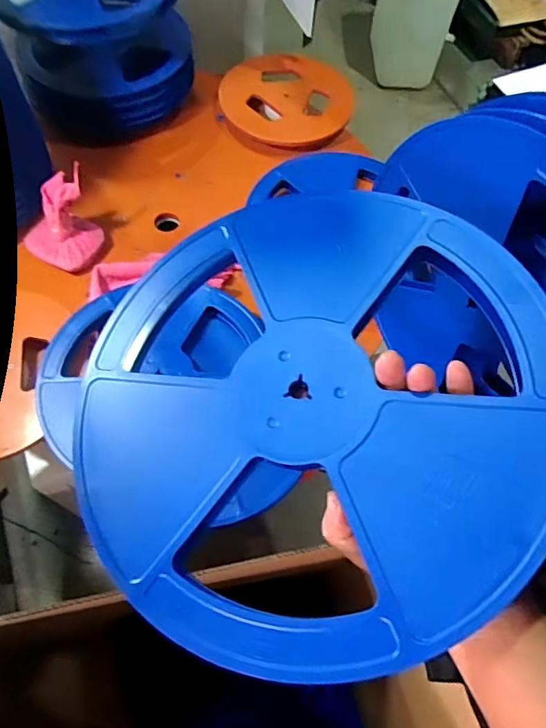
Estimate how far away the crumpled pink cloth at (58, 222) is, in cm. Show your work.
Edges: (74, 162), (74, 274)
Physical size ≈ 18.0 cm
Size in pixels = 274 − 162 = 112 px
Focal length ≈ 510 px
Distance = focal length × physical size / size in pixels = 510 × 18.0 / 112 = 82.0 cm
